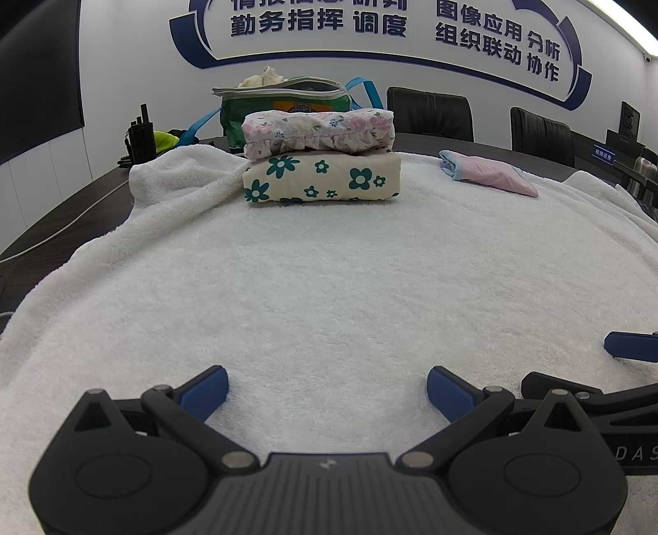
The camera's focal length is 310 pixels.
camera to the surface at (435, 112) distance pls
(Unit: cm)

135.7

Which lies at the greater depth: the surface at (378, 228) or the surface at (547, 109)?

surface at (547, 109)

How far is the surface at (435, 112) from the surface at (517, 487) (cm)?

175.8

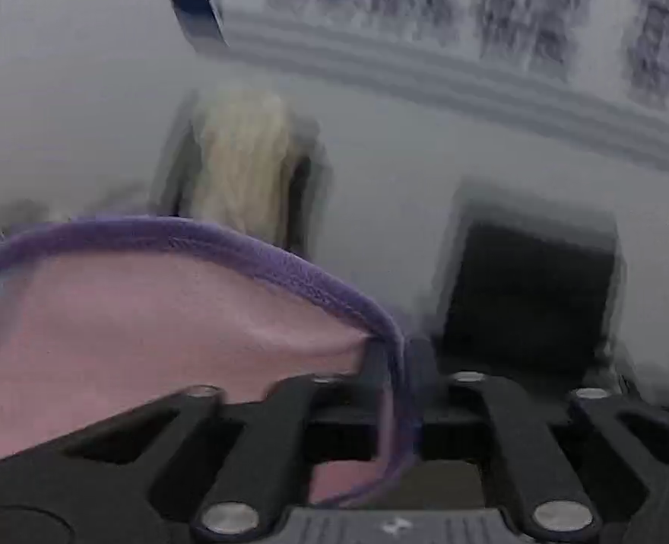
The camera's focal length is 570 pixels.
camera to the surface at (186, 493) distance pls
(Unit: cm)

7.2

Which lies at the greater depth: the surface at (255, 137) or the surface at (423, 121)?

surface at (423, 121)

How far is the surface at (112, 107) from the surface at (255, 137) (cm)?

131.4

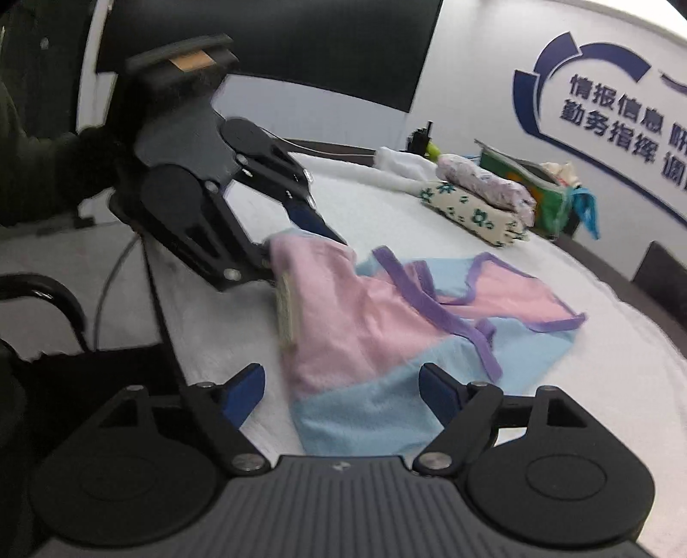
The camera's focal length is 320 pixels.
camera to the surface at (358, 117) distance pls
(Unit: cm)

225.0

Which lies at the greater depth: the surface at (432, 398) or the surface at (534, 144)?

surface at (534, 144)

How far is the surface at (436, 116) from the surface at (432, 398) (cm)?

313.3

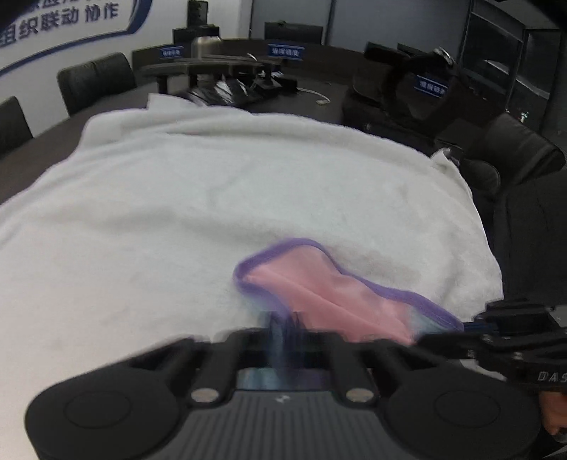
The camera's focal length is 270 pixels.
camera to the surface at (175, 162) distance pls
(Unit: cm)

31.4

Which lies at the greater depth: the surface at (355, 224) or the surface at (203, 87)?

surface at (203, 87)

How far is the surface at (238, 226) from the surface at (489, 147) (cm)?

114.1

